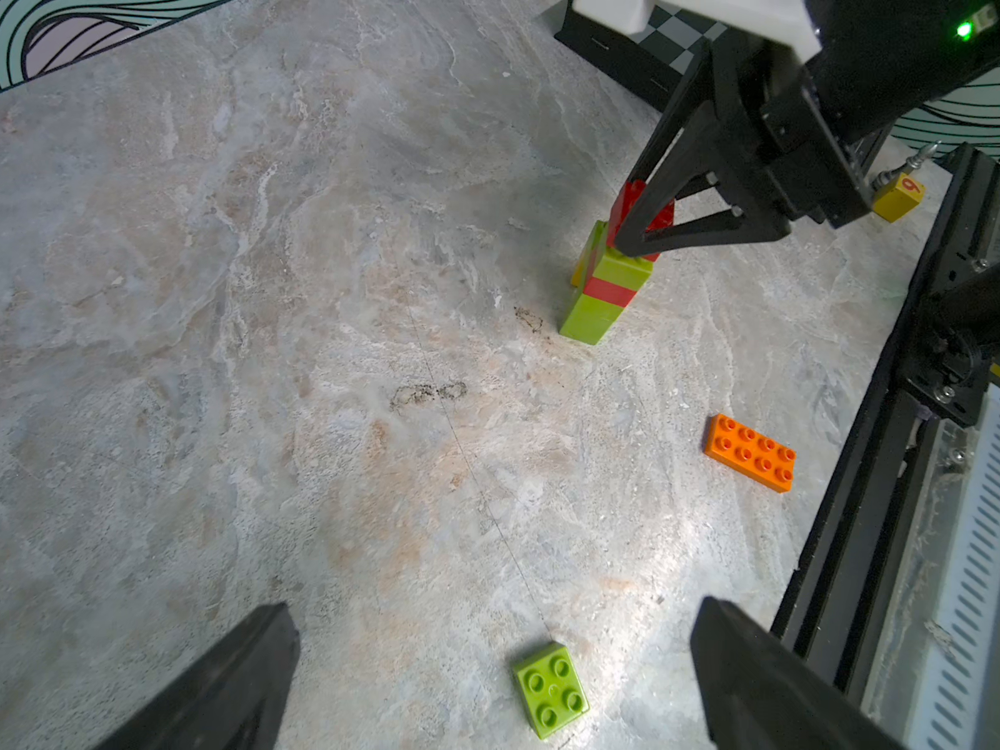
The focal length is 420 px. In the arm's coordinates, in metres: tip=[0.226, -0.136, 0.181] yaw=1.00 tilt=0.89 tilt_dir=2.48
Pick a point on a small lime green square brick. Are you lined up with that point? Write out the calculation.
Small lime green square brick: pixel (552, 689)
Spot straight below the gripper: (456, 596)
Gap right in the picture ≈ 0.056 m
Gap up in the picture ≈ -0.046 m
Picture right, in the arm's axes = (cos(yaw), sin(yaw)) = (cos(1.00), sin(1.00)) = (0.540, 0.841)
Picture up, in the arm's axes = (-sin(yaw), cos(yaw)) = (-0.841, 0.540)
Move = gap right × picture right + gap up × picture up = 0.056 × (0.540, 0.841) + (-0.046) × (-0.841, 0.540) = (0.069, 0.022) m
Goal = tip + move = (0.226, -0.136) + (0.069, 0.022) = (0.295, -0.114) m
Distance to move = √(0.069² + 0.022²) = 0.072 m
Lined up (within 0.02 m)? 0.072 ≥ 0.02, so no
